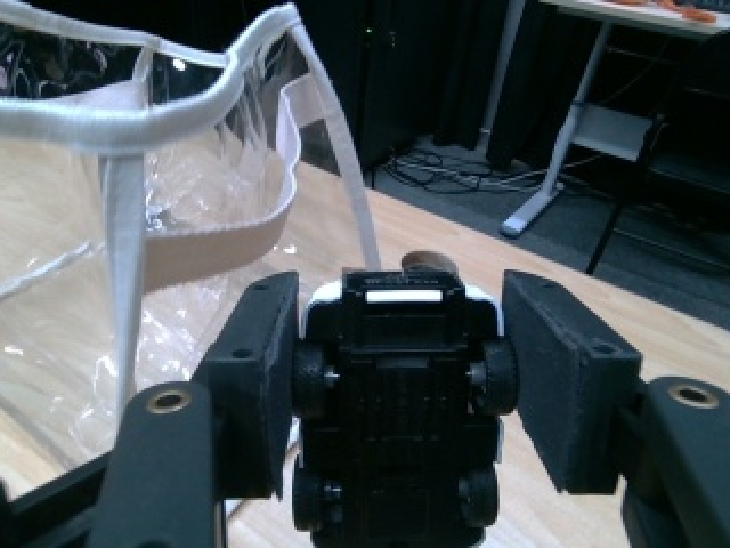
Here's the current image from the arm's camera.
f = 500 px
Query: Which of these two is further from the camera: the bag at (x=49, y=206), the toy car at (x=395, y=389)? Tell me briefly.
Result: It's the bag.
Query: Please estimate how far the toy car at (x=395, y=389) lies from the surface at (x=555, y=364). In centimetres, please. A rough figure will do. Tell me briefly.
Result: That's roughly 3 centimeters.
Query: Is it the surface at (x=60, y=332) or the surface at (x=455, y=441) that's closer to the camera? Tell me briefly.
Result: I'd say the surface at (x=455, y=441).
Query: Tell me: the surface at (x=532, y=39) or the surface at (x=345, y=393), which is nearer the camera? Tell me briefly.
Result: The surface at (x=345, y=393) is nearer the lens.
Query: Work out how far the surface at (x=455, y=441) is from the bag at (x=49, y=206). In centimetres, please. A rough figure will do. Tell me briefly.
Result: Roughly 46 centimeters.
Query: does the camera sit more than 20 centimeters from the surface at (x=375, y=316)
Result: No
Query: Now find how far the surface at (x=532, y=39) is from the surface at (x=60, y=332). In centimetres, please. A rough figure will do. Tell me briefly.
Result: Estimated: 185 centimeters.
